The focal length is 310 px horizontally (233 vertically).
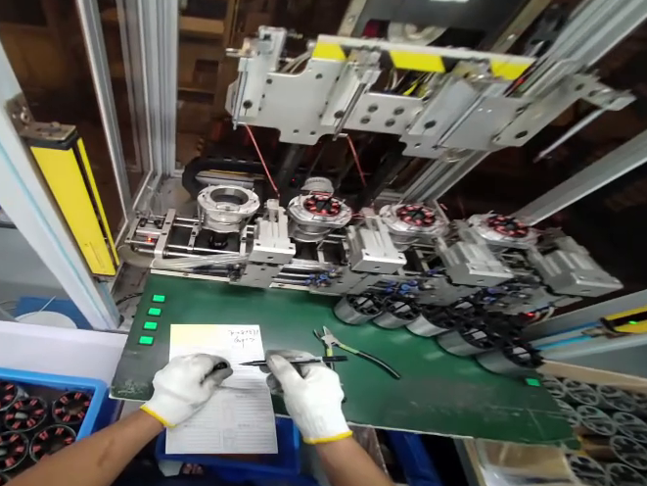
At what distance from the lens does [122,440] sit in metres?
0.260

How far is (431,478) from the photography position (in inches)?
34.91

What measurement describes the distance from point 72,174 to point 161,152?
0.847 m

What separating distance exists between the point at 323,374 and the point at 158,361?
255 millimetres

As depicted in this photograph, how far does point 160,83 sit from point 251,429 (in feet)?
3.480

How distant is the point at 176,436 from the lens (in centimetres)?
34.4

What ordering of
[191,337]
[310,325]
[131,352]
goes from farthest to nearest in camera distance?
[310,325], [191,337], [131,352]

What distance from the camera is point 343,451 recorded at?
318 millimetres

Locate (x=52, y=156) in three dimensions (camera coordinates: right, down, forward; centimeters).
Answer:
(-21.6, -10.2, 21.2)

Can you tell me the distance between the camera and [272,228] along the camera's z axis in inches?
18.95

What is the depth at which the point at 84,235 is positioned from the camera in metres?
0.298

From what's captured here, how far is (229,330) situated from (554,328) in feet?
2.381

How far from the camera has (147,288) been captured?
0.498 m

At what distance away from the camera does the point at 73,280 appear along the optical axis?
37.6cm

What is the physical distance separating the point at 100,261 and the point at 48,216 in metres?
0.113

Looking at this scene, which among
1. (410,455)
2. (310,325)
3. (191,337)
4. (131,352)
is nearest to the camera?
(131,352)

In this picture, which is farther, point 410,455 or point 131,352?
point 410,455

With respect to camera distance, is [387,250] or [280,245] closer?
[280,245]

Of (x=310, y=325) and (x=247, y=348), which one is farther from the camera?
(x=310, y=325)

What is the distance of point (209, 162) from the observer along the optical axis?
3.137 feet

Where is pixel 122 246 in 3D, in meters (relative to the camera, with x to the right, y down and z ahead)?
(-0.397, -0.002, 0.550)

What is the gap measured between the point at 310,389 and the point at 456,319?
37.1 centimetres

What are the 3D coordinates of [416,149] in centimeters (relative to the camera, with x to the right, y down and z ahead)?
(15.2, -22.3, 73.2)
